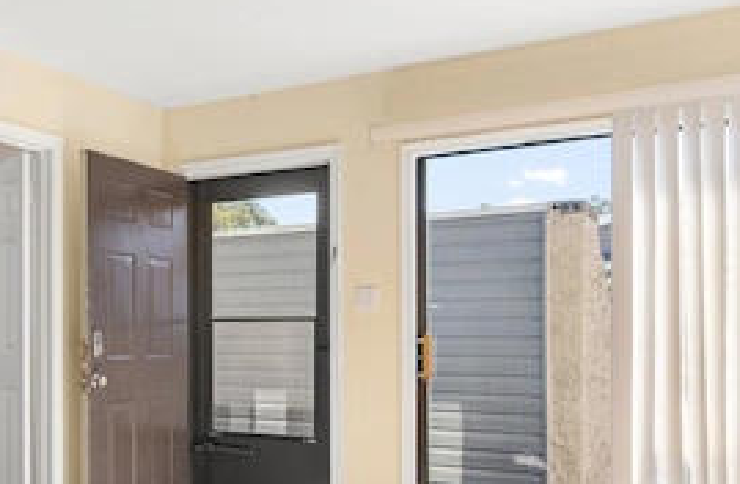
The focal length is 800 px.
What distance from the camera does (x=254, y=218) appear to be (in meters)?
4.64

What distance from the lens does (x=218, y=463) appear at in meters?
4.53

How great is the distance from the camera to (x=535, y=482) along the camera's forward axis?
14.6 feet

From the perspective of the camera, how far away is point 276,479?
4.37 m

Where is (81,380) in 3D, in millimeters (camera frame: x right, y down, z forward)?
(-1486, 708, 3888)

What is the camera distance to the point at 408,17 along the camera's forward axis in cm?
362

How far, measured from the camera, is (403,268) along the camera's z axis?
417 centimetres

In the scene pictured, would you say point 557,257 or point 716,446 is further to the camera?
point 557,257

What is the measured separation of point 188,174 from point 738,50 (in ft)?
9.09

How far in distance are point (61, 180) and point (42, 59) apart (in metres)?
0.59

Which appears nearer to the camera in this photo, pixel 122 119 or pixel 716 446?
pixel 716 446

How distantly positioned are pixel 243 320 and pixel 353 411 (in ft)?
2.86

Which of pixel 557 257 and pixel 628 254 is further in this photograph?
pixel 557 257

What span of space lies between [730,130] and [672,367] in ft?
3.26

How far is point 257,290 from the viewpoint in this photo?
459 cm

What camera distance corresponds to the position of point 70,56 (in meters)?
3.85

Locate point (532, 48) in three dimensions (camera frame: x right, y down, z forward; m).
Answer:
(0.71, -0.87, 4.03)

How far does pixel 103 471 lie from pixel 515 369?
229cm

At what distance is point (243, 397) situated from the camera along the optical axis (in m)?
4.54

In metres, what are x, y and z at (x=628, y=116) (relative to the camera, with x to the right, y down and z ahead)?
(1.08, -0.52, 3.81)

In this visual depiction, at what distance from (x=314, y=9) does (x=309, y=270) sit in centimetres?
149
